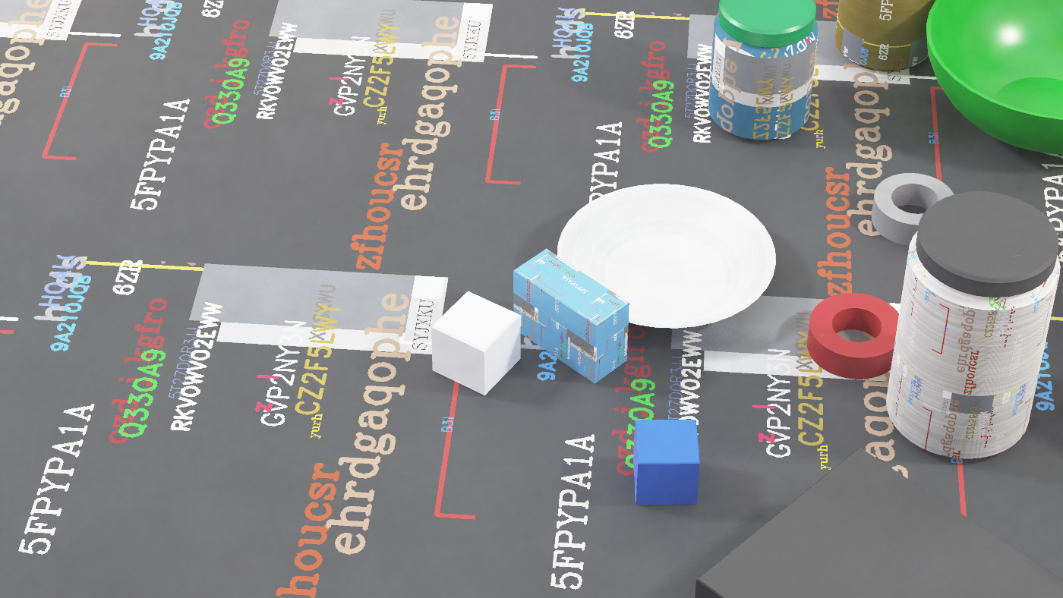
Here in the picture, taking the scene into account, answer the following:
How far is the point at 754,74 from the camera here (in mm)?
1613

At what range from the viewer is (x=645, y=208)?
1581 mm

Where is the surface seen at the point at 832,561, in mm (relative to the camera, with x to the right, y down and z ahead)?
(168, 146, 1300)

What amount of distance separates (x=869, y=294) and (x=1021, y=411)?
6.47 inches

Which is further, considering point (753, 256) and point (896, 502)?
point (753, 256)

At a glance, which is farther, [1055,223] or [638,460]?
[1055,223]

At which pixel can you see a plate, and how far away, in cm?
(671, 253), 156.3 cm

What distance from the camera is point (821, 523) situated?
1.321 metres

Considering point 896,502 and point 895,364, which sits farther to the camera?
point 895,364

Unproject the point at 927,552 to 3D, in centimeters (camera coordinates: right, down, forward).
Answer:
(22.2, 14.2, 130.5)

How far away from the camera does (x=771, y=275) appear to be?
151.8cm

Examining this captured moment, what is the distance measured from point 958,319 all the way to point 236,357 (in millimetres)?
461

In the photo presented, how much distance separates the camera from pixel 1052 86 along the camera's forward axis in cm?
170.1

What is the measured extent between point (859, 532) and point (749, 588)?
0.077 metres

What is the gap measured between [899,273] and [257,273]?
428mm

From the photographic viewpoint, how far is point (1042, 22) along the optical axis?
172.1 centimetres

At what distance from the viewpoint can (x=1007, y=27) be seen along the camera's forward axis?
5.638 feet

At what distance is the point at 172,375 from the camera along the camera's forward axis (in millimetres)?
1481
